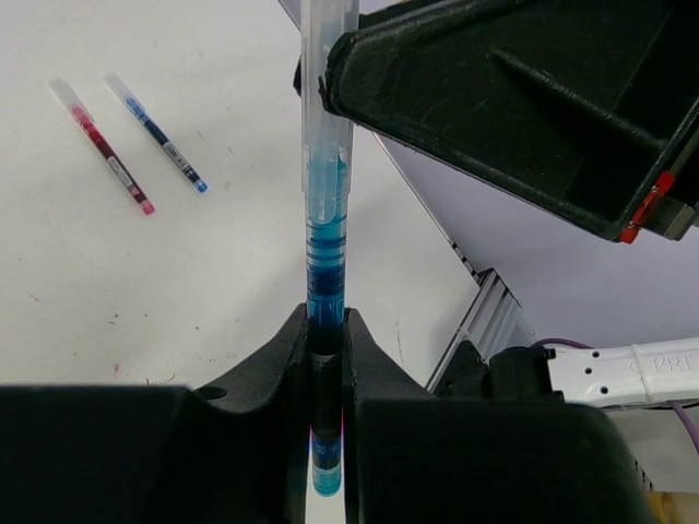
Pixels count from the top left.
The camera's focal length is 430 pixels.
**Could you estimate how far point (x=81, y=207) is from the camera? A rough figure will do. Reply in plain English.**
36 cm or so.

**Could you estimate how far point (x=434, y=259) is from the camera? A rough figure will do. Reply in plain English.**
66 cm or so.

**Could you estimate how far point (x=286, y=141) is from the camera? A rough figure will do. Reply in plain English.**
55 cm or so.

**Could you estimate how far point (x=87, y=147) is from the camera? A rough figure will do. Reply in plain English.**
38 cm or so.

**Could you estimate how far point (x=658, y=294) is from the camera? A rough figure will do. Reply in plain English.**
65 cm or so.

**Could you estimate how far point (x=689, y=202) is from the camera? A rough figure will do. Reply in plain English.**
11 cm or so.

